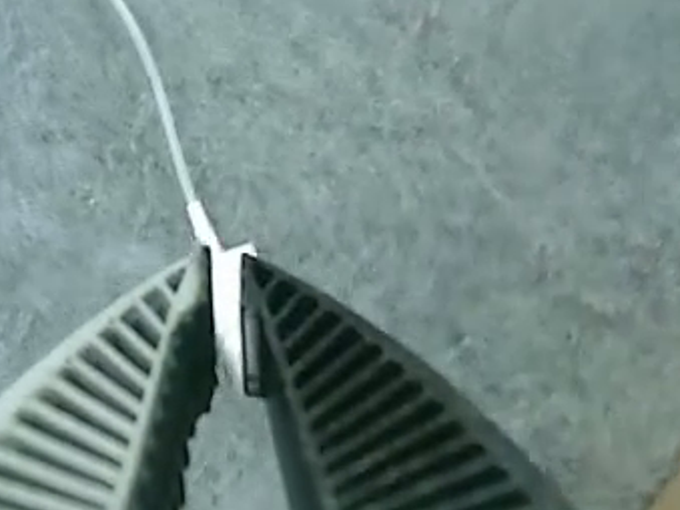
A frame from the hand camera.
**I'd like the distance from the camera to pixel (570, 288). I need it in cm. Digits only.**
33.1

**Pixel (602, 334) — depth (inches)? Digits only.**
13.1

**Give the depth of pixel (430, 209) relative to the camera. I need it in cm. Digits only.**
32.2

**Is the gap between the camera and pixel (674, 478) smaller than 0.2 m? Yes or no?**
no

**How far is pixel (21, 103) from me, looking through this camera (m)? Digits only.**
0.294

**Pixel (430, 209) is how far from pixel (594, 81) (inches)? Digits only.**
3.4

